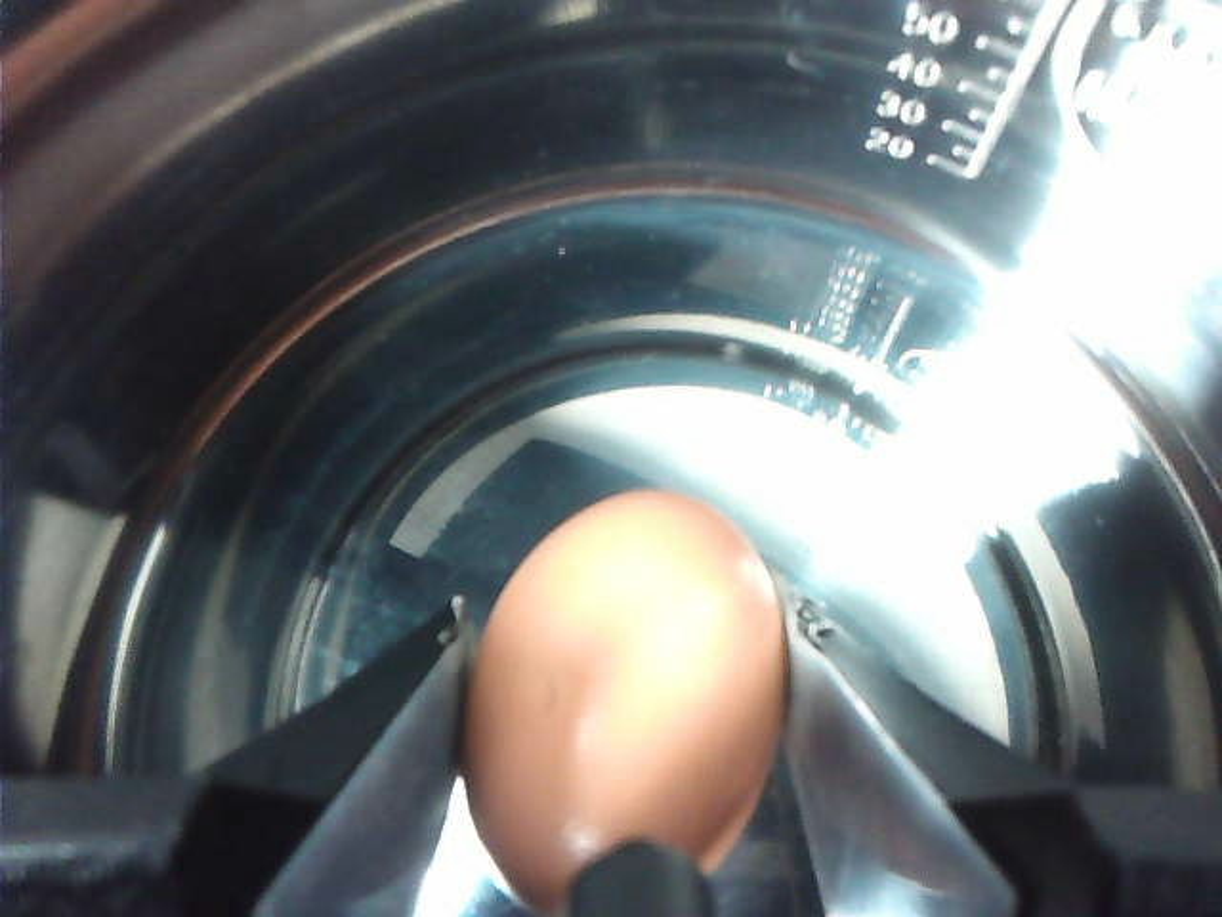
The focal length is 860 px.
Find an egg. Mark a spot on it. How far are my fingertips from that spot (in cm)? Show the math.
Where the fingertips would meet: pixel (625, 622), depth ≈ 13.4 cm
Egg: pixel (629, 686), depth ≈ 9.8 cm
Ahead = object depth - fingertip depth = 9.8 - 13.4 = -3.6 cm
Right of the fingertips ≈ 0.0 cm
Down from the fingertips ≈ 0.0 cm
Total distance = sqrt(ahead^2 + right^2 + down^2) = sqrt((-3.6)^2 + 0.0^2 + 0.0^2) = 3.6 cm
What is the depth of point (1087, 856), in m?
0.06
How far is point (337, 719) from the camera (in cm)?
9.2
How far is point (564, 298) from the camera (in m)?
0.15
